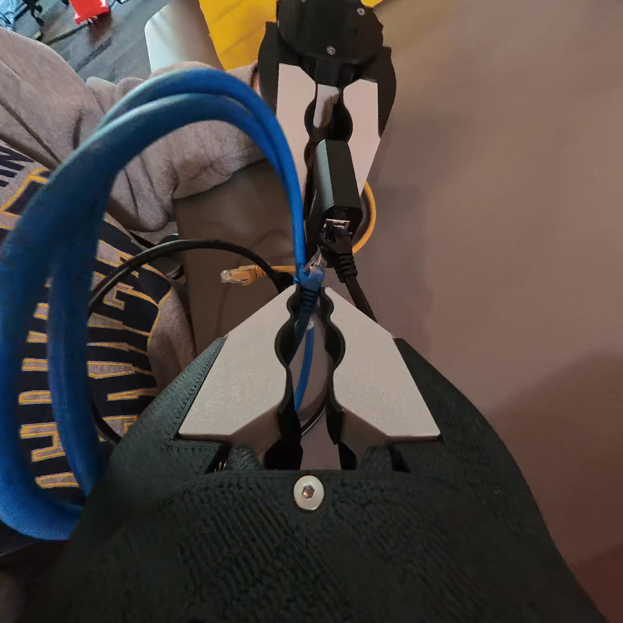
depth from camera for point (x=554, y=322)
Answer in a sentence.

Point (x=554, y=322) sits 182 millimeters from the camera.

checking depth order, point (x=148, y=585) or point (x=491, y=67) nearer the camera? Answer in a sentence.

Of point (x=148, y=585) and point (x=491, y=67), the lower depth value goes to point (x=148, y=585).

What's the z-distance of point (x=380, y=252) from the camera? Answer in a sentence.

Seen from the camera, point (x=380, y=252) lies at a depth of 236 millimeters.

